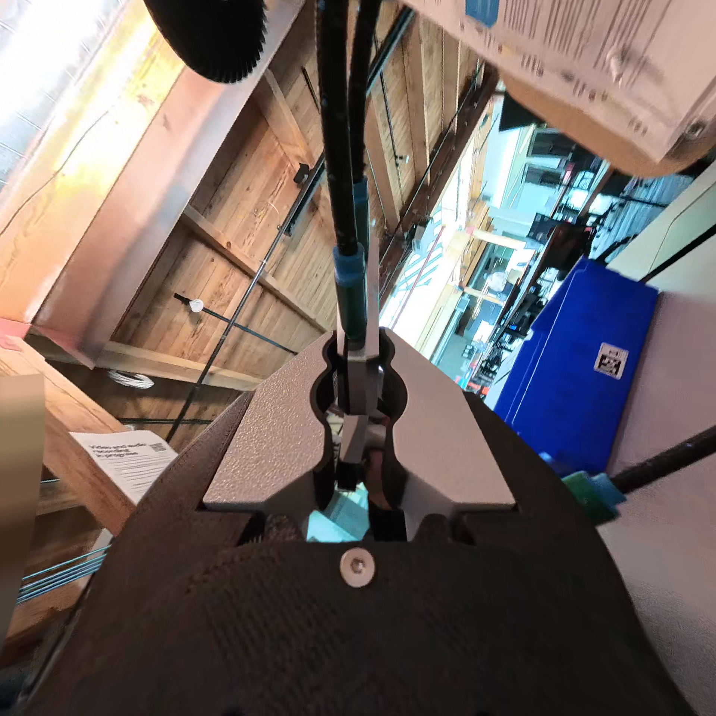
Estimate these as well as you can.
the depth at the spot at (x=247, y=342) (inches)?
150

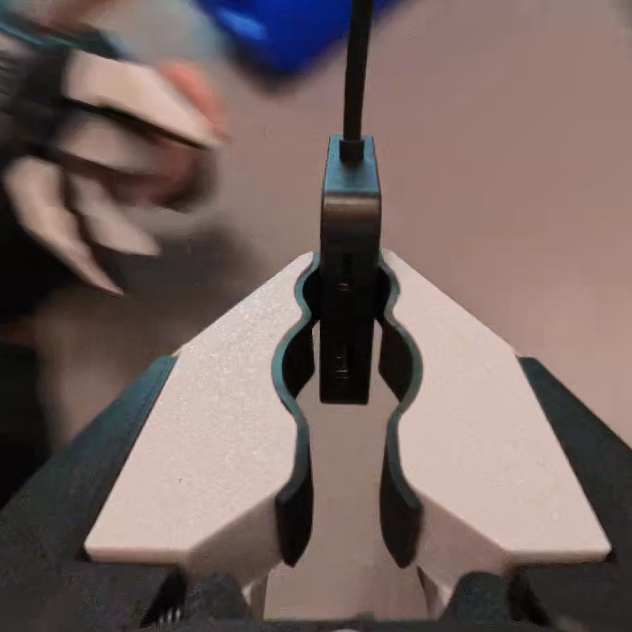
the depth at the spot at (x=46, y=351) (inches)?
17

